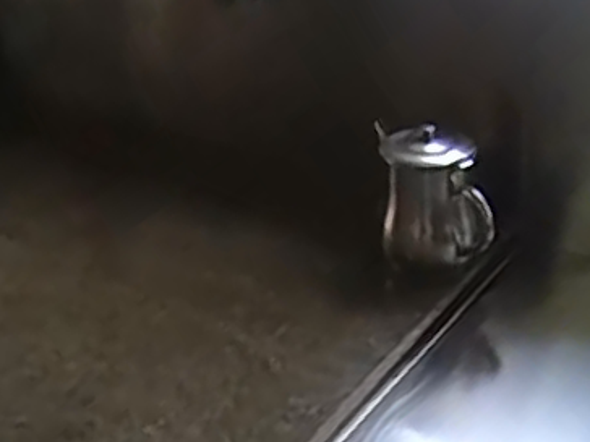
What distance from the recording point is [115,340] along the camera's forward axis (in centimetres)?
100.4

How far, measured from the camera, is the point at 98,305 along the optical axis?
106.3 cm

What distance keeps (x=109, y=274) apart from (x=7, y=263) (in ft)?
0.411

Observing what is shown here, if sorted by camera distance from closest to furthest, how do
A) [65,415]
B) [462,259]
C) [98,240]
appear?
[65,415]
[462,259]
[98,240]

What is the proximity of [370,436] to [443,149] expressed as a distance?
31.6 centimetres

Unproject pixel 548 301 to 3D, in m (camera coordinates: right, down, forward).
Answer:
(0.319, 0.103, 1.183)

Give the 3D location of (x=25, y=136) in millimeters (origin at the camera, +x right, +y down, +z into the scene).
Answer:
(-444, -142, 1681)

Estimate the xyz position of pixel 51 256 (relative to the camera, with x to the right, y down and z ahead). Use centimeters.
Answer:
(-27.9, 4.1, 117.1)

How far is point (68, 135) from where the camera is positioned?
1666mm

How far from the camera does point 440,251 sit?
1.034m

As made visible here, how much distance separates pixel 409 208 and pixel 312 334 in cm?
17.0

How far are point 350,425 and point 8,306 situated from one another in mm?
413

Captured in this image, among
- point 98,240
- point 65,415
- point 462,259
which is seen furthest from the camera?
point 98,240

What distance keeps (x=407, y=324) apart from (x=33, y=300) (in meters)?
0.407

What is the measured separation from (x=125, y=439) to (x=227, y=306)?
0.213 meters

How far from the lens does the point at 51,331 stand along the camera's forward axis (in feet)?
3.377

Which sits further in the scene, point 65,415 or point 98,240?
point 98,240

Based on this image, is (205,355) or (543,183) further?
(543,183)

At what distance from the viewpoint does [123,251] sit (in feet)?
3.797

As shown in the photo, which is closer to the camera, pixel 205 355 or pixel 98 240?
pixel 205 355

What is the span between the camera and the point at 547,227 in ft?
3.733

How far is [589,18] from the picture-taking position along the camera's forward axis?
3.385ft

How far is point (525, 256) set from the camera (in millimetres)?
1178
